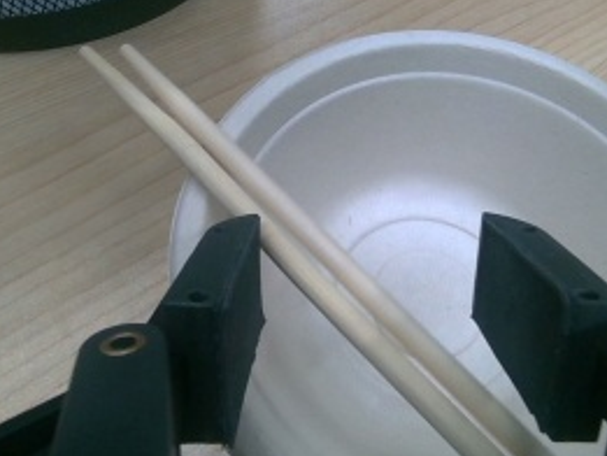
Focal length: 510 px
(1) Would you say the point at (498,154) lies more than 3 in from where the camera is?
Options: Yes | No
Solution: Yes
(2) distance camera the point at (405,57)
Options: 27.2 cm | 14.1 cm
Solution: 14.1 cm
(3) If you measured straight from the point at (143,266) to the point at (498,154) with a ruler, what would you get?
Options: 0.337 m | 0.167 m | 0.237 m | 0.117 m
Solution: 0.117 m
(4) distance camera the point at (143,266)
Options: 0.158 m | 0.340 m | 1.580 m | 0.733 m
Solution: 0.158 m
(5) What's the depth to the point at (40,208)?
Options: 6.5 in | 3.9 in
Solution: 6.5 in
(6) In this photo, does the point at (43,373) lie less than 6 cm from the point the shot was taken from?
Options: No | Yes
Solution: No
